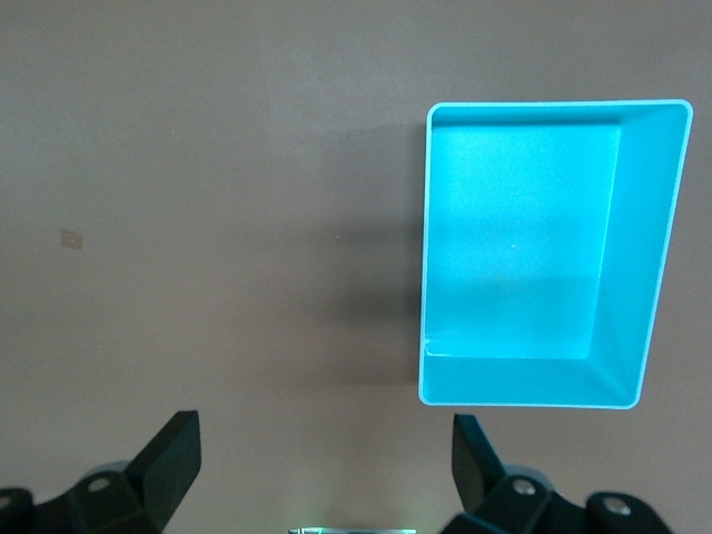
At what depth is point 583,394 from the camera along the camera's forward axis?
49.2 centimetres

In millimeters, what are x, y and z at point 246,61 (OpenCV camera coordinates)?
(-130, -239, 493)

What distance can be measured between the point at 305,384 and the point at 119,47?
0.478m

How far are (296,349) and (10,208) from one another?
0.417m

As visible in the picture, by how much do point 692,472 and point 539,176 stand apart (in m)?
0.480

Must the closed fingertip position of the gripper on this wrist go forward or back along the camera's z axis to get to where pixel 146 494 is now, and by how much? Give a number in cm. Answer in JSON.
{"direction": "back", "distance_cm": 5.0}

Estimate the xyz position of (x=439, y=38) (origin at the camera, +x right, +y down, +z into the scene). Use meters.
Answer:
(0.090, -0.256, 0.476)

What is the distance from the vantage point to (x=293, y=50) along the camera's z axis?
0.488 metres

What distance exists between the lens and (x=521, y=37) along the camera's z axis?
0.471 meters

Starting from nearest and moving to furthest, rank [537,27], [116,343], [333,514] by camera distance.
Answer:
1. [537,27]
2. [116,343]
3. [333,514]

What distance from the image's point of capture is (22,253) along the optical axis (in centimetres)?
57.2

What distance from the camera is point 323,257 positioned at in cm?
55.0

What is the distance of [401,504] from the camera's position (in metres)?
0.645

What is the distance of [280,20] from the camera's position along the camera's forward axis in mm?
480

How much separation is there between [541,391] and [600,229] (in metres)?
0.207

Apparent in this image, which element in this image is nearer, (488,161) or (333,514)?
(488,161)

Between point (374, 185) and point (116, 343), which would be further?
point (116, 343)

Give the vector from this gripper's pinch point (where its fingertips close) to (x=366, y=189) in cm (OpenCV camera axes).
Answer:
(2.0, -15.6, 36.1)

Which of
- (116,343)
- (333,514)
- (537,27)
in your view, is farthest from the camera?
(333,514)

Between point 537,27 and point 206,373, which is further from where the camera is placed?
point 206,373

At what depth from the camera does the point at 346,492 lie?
64.5 cm

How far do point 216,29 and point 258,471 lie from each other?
1.963ft

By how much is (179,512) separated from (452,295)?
54.8 centimetres

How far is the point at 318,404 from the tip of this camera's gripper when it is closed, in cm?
46.5

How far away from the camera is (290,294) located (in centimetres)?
56.5

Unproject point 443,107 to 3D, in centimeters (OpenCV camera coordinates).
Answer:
(7.9, -15.1, 40.1)

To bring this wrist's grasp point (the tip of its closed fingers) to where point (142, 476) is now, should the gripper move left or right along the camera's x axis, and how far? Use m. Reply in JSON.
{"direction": "left", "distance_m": 0.046}
